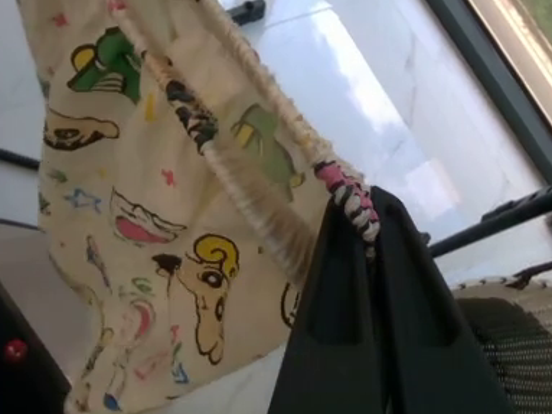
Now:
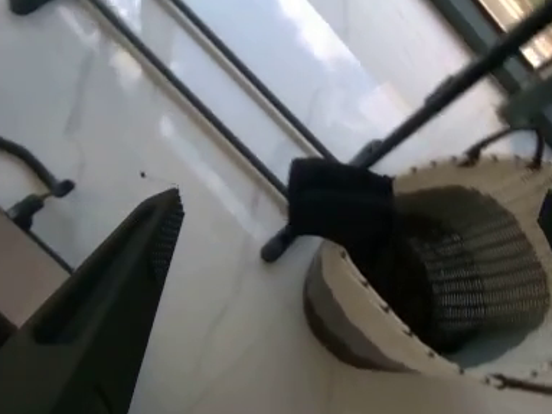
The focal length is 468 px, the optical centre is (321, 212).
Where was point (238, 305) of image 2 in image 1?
[264, 375]
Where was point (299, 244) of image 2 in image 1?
hidden
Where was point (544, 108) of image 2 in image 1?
out of view
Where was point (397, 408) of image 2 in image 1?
out of view
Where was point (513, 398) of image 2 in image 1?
out of view
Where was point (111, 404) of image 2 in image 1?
on the gripper
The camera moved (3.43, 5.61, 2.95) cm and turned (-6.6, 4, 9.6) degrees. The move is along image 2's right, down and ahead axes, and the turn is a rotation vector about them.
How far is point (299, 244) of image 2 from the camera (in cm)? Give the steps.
Match in image 1: hidden, so can't triangulate
Estimated depth ≈ 104.2 cm
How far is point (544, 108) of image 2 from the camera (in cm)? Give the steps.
Match in image 1: out of view, so can't triangulate
Estimated depth ≈ 124.9 cm
